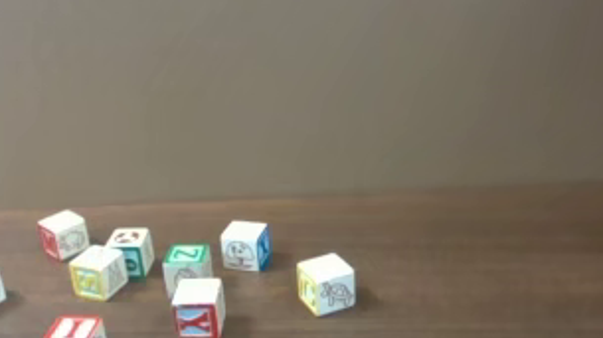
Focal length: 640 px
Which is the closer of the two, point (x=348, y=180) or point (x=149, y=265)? point (x=149, y=265)
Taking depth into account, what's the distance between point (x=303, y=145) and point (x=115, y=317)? 0.256 m
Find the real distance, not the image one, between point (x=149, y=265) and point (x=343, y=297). 0.162 m
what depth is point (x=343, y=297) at 0.445 m
